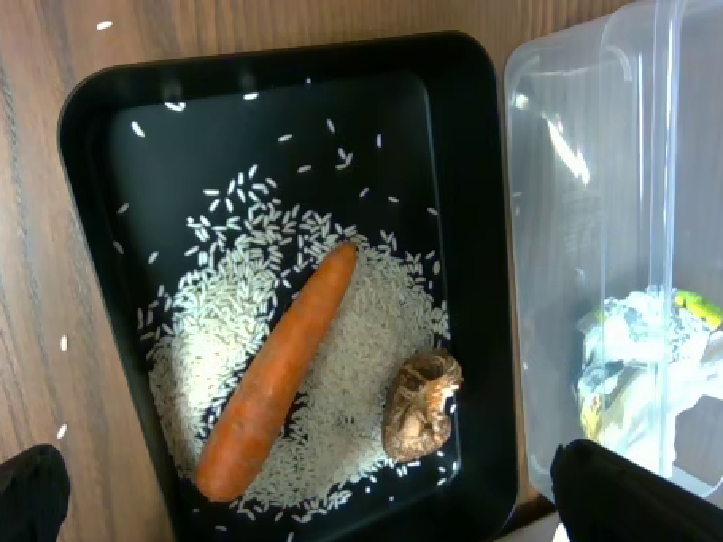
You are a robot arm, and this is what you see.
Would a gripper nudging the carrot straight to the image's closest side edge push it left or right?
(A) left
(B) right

(A) left

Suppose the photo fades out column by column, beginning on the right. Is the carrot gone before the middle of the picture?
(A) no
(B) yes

(A) no

